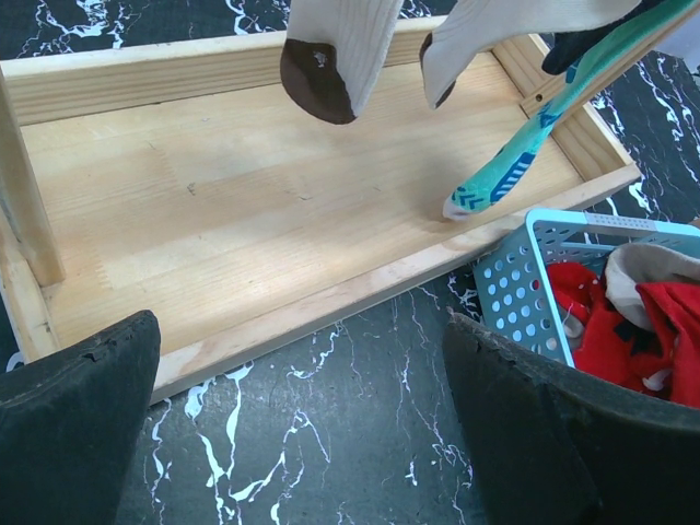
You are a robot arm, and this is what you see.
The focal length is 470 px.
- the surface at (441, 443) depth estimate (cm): 35.6
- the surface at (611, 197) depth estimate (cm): 57.0
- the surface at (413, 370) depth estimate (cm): 37.2
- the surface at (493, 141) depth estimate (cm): 51.7
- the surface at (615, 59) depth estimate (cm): 30.3
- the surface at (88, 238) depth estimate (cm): 30.6
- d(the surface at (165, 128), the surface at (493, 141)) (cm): 33.5
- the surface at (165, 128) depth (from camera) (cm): 36.5
